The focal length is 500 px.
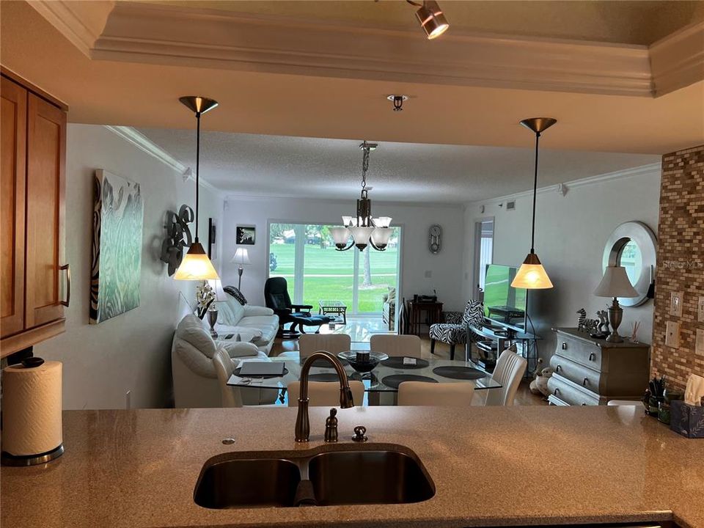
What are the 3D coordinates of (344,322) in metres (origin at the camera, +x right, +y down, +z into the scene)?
(-0.15, 1.12, 9.60)

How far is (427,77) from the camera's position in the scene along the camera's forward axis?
152cm

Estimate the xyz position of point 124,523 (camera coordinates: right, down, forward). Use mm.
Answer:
(-601, 684, 1314)

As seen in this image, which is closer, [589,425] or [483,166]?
[589,425]

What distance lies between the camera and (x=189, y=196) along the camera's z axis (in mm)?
5949

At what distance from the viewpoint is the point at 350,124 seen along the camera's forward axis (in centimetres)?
210

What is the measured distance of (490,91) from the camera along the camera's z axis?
1.59 m

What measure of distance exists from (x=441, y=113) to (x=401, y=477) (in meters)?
1.36

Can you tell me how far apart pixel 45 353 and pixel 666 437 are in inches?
113

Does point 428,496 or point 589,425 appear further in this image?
point 589,425

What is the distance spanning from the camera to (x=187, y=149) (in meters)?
4.48

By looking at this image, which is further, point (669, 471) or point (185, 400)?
point (185, 400)

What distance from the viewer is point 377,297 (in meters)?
10.7

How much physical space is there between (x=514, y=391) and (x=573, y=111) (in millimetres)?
2261

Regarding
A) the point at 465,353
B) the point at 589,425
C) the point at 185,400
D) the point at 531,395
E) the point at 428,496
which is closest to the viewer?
the point at 428,496

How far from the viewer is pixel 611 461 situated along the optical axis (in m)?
1.76

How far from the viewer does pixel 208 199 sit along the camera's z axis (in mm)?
7504

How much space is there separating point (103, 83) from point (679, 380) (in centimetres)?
276

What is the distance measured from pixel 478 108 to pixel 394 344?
3.05 metres

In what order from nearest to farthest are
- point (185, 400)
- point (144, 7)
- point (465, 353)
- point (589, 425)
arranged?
point (144, 7)
point (589, 425)
point (185, 400)
point (465, 353)

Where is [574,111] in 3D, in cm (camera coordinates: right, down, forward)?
(81, -55, 181)

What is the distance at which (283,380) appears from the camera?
336cm

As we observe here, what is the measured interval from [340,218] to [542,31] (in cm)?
777
